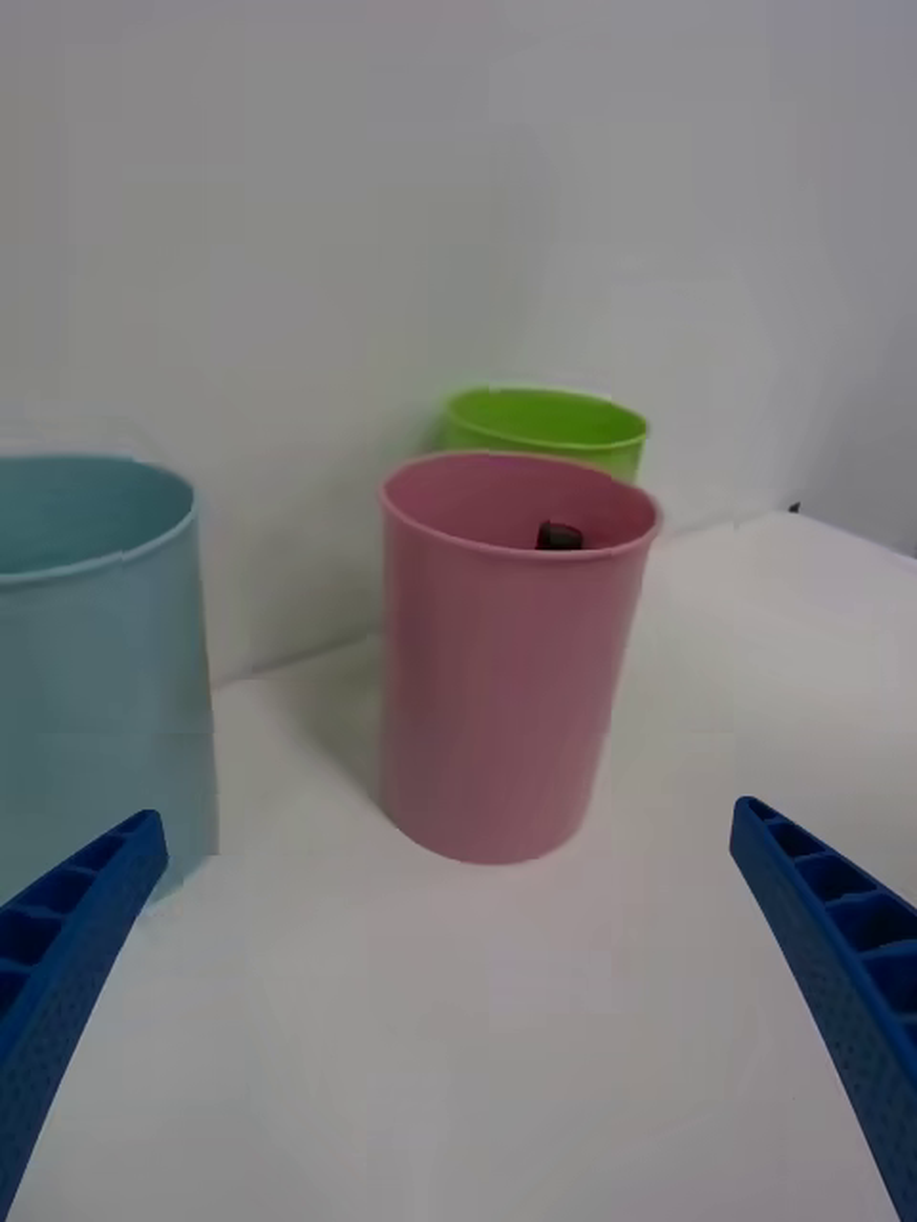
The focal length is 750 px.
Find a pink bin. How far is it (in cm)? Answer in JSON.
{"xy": [501, 684], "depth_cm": 40.7}
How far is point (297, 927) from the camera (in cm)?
42.5
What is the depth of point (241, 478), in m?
0.559
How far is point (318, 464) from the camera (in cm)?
59.2
